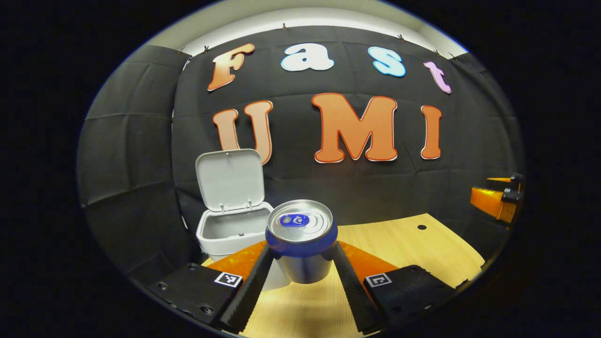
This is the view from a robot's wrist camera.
farther from viewpoint the spot at [355, 125] vs the spot at [208, 195] = spot at [355, 125]
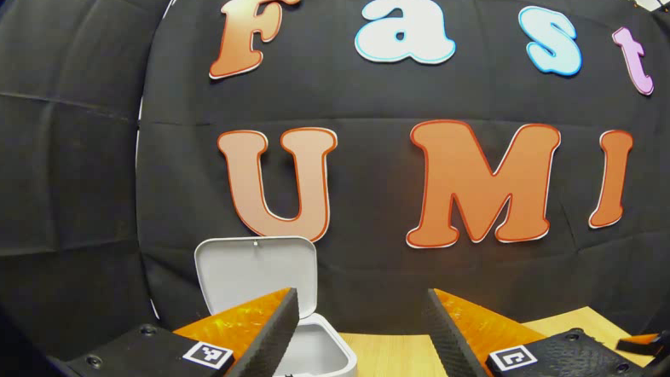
farther from viewpoint the spot at [415, 79] vs the spot at [135, 218] = spot at [135, 218]
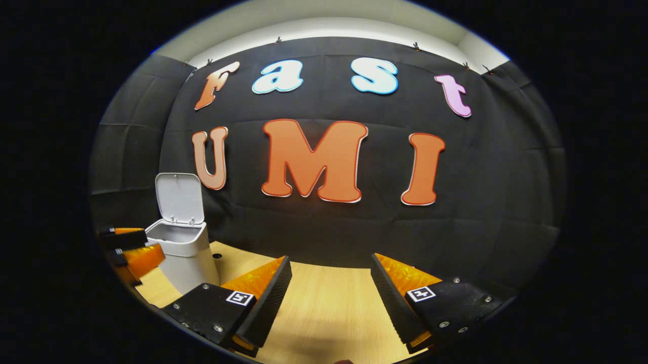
farther from viewpoint the spot at [330, 158] vs the spot at [306, 235] = spot at [306, 235]
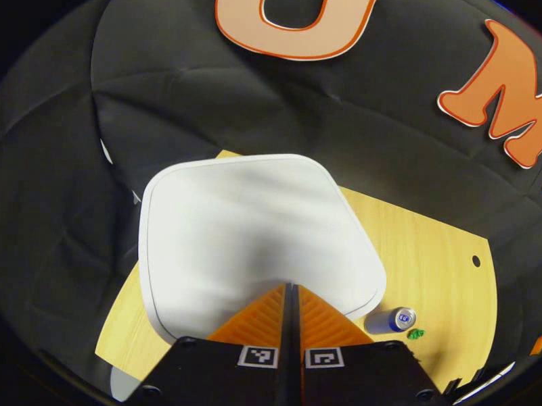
farther from viewpoint the spot at [216, 357] vs the spot at [384, 332] = spot at [384, 332]
